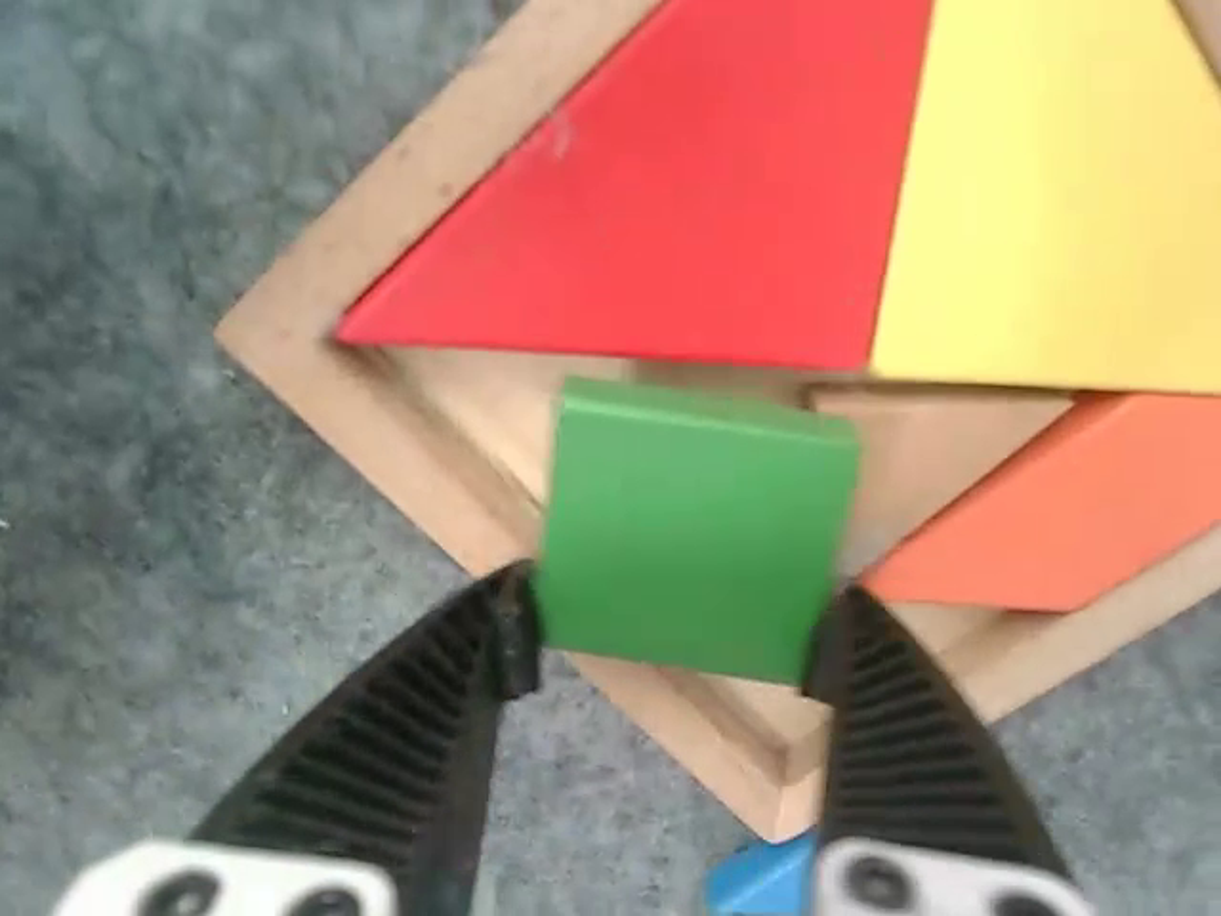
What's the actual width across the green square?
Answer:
~38 millimeters
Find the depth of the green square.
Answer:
~114 millimeters
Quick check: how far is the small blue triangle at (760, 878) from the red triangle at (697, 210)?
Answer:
~121 millimeters
